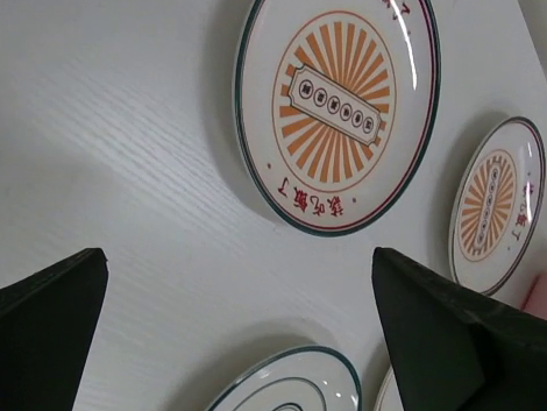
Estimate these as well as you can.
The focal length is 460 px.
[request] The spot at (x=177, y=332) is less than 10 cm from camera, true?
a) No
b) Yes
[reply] a)
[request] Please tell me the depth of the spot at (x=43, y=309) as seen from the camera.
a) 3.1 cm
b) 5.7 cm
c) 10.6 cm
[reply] c)
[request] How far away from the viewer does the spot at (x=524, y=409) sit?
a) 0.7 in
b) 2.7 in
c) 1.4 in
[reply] b)
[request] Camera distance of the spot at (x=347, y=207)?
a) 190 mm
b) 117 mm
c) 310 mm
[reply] c)
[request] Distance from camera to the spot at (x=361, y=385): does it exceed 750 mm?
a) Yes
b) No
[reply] b)
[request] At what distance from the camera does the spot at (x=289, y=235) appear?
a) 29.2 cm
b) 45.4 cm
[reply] a)
